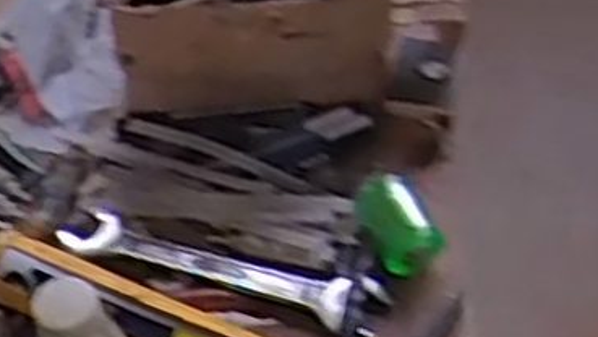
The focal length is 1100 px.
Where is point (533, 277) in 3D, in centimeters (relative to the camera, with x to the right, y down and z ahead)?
(41.0, 19.1, 199.6)

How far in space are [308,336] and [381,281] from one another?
0.074 m

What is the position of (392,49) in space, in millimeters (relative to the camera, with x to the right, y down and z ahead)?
(83, -106, 989)

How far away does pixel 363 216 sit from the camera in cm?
89.7

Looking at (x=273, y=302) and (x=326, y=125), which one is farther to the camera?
(x=326, y=125)

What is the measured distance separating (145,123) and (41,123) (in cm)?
10.2

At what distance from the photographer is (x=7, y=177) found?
0.925 m

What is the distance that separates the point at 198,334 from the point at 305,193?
182 millimetres

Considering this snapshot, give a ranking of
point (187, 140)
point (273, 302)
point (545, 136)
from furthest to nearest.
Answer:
1. point (545, 136)
2. point (187, 140)
3. point (273, 302)

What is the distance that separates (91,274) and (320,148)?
0.822 feet

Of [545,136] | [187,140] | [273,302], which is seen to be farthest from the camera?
[545,136]

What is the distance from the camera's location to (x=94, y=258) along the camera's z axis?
2.779ft

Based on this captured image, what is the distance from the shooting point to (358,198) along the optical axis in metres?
0.897

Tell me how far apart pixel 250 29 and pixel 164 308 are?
23.3cm

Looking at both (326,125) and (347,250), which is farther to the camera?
(326,125)

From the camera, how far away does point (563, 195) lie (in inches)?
79.92

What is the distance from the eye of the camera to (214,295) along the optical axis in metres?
0.847

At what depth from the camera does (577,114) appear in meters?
2.073

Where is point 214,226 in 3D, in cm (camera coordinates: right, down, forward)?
(-6.8, 4.6, 88.9)

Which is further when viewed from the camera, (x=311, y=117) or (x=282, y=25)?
(x=311, y=117)

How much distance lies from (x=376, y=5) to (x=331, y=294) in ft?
0.767

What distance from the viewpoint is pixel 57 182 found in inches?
36.63

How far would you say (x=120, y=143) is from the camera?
0.946 metres
